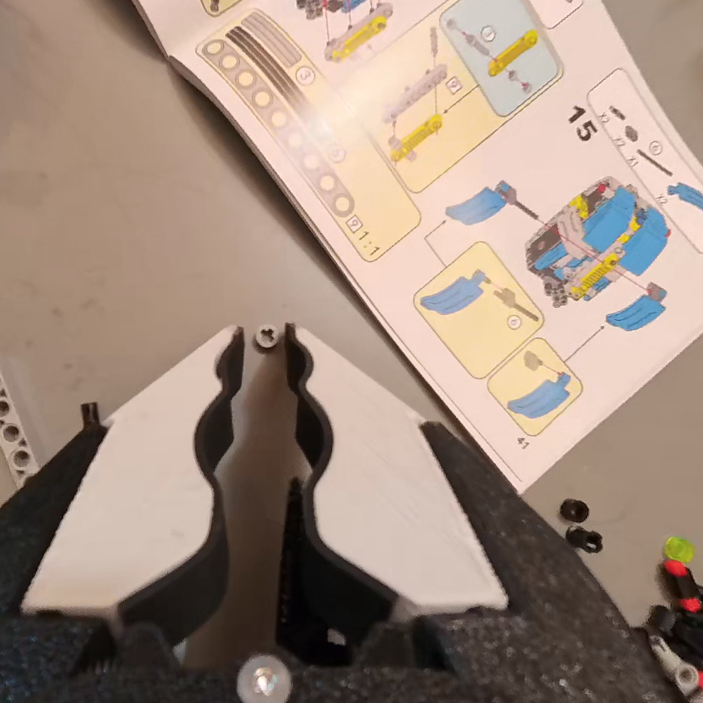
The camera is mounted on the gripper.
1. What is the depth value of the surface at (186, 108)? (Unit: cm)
15.7 centimetres, roughly.
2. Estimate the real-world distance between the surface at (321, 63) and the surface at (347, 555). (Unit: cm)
approx 15.0 centimetres
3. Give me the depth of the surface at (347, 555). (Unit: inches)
I'd say 2.7 inches.
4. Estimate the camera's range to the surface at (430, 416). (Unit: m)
0.165 metres, roughly.
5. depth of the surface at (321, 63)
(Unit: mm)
Looks like 157 millimetres.
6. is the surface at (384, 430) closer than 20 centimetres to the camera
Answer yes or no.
yes
